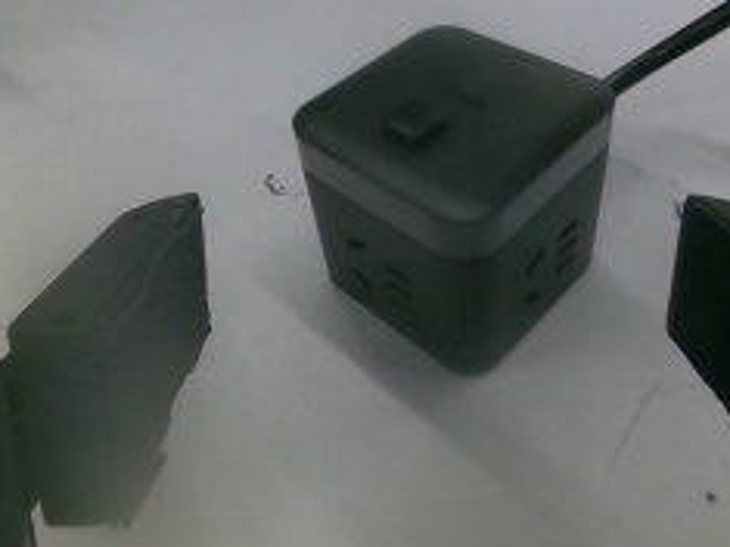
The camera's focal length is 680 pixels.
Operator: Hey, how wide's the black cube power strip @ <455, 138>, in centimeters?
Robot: 8.2 cm
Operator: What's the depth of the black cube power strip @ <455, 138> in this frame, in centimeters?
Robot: 14.9 cm
